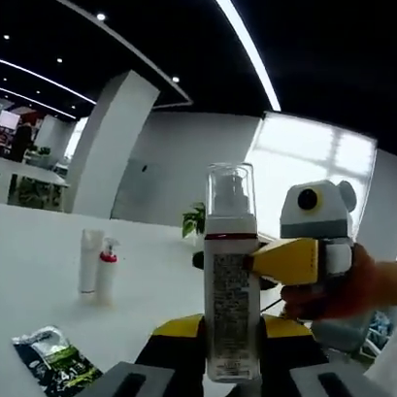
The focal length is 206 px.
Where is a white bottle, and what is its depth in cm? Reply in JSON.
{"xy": [231, 296], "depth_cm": 9.6}
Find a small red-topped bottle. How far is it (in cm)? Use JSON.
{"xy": [107, 269], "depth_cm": 40.6}
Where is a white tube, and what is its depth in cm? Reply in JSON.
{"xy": [89, 261], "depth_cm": 36.9}
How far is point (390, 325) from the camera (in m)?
1.10
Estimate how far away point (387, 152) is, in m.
2.15
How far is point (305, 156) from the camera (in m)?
2.58
